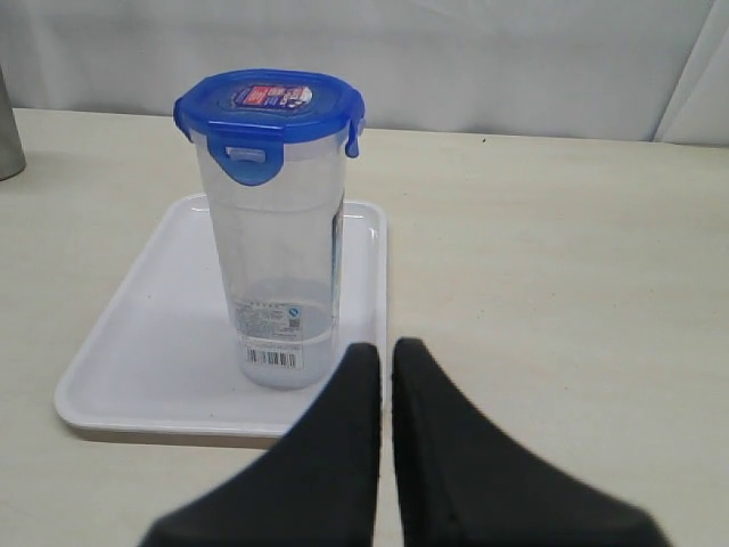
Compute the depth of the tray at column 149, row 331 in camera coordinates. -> ~15.5 inches
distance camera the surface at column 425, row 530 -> ~2.7 inches
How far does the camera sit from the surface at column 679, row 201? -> ~22.7 inches
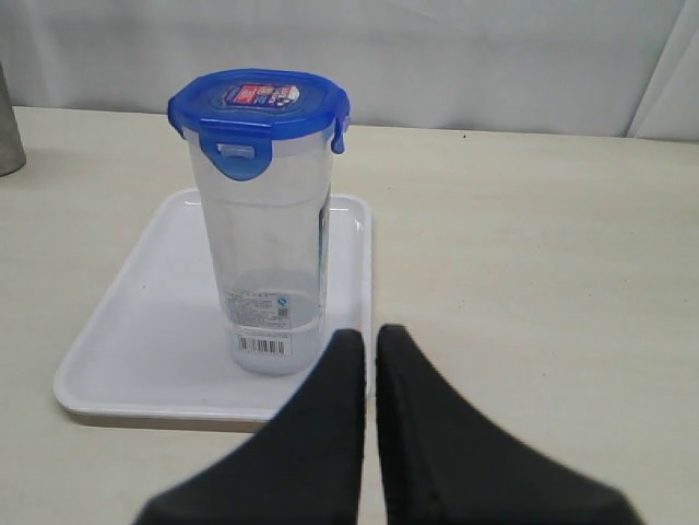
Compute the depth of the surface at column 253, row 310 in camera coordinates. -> ~12.4 inches
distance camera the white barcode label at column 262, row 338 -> ~13.3 inches
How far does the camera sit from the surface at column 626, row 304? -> ~16.8 inches
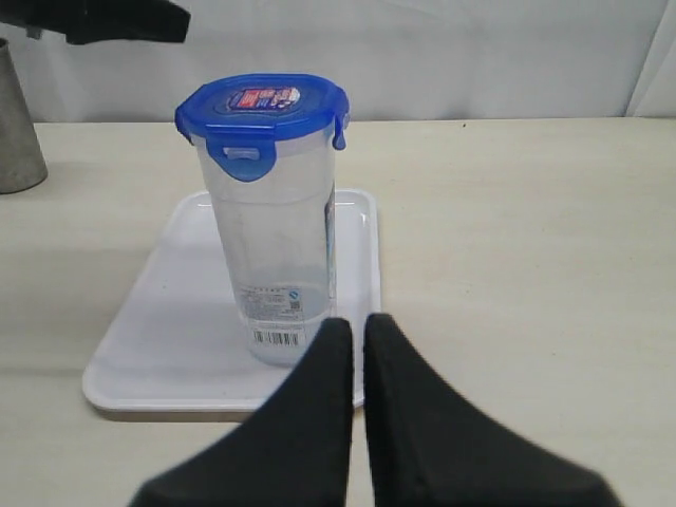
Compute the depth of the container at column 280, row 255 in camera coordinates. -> ~11.5 inches
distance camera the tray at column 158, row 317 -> ~15.8 inches
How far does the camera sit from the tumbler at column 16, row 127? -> ~21.4 inches
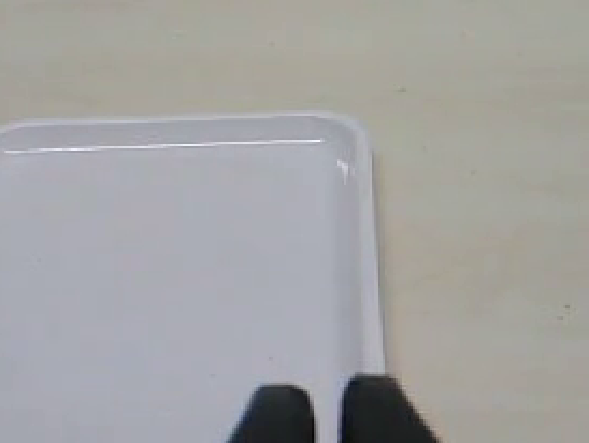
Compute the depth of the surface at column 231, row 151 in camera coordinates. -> ~20.0 inches
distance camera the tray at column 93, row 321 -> ~16.2 inches
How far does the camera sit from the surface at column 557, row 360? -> ~15.3 inches
